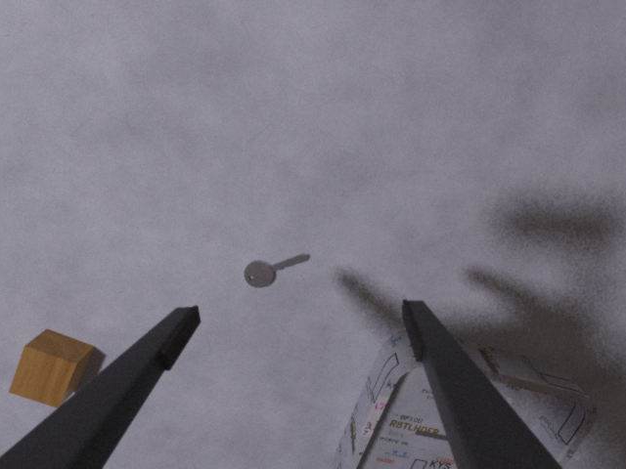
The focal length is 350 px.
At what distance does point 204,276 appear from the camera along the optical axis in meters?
0.276

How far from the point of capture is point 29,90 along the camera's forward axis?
237 millimetres

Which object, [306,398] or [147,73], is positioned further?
[306,398]

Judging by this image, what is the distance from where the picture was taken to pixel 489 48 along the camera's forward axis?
214mm

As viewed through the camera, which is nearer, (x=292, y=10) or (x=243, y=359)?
(x=292, y=10)

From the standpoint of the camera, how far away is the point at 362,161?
24.2cm

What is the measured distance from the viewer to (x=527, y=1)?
0.670ft

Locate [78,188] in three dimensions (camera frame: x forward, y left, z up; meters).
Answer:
(0.257, 0.157, 0.031)

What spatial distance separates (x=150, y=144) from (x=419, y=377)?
27.9 cm

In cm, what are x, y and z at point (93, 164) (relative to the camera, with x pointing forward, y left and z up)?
(25.1, 14.5, 4.6)

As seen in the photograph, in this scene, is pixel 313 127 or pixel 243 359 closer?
pixel 313 127

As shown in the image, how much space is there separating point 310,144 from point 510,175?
5.75 inches

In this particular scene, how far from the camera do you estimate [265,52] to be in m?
0.222

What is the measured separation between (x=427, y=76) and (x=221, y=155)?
14.8 cm

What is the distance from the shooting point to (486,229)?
0.254m

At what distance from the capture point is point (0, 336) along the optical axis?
299 millimetres

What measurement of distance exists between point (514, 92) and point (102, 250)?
311mm
